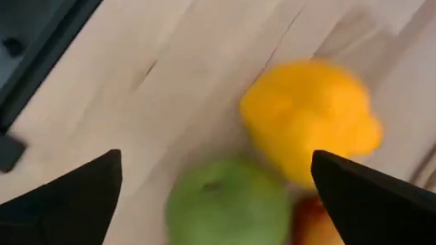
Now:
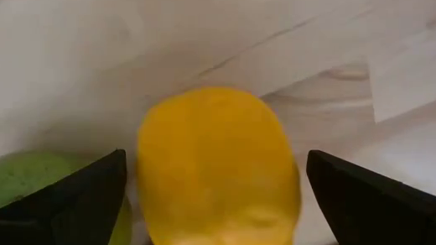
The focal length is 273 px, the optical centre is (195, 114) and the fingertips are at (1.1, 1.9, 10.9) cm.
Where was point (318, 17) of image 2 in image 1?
[308, 0]
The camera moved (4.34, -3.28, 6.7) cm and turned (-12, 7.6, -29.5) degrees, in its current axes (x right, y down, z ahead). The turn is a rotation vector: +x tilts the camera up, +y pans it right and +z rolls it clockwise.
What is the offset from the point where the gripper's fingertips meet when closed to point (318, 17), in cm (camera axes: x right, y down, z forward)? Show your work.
In image 1: (308, 0)
Lens distortion: small, but the point shifts too little to triangulate reliably
Depth by eye ≈ 14.1 cm
Right of the camera = (x - centre x) × depth / focal length = (318 - 195) × 14.1 / 273 = 6.4 cm
Down from the camera = (y - centre y) × depth / focal length = (17 - 114) × 14.1 / 273 = -5.0 cm
From the fingertips = (right, down, depth) - fingertips = (6.4, -5.0, 14.1) - (1.1, 1.9, 10.9) = (5.3, -6.9, 3.2) cm
Would the fingertips close on that exact spot? no
